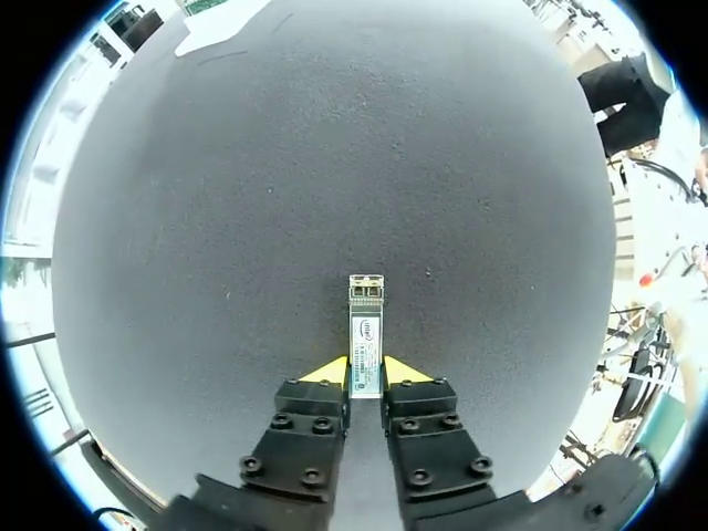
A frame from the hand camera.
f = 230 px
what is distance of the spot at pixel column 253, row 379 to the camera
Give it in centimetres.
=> 9.9 cm
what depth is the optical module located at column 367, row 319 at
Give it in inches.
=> 3.8 in
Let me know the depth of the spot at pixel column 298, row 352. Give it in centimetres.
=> 10.1 cm
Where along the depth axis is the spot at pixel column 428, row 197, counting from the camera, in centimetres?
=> 10.5 cm
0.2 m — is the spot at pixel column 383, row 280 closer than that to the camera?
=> yes
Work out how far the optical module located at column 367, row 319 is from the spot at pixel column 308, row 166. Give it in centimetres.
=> 7.6 cm
